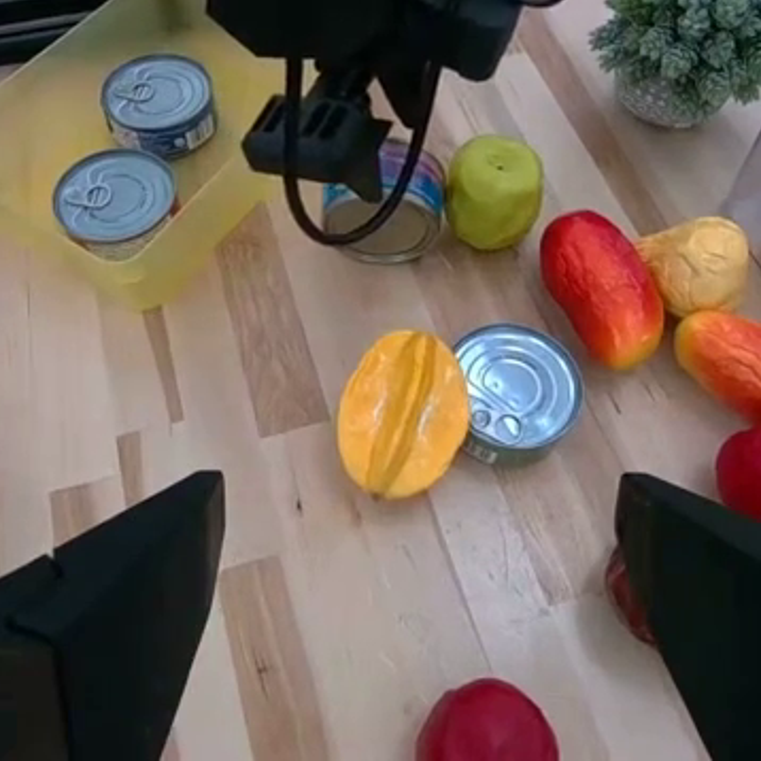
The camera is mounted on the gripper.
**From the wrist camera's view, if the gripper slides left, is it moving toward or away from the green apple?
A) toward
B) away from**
B

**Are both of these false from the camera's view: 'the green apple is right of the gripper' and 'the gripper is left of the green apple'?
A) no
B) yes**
A

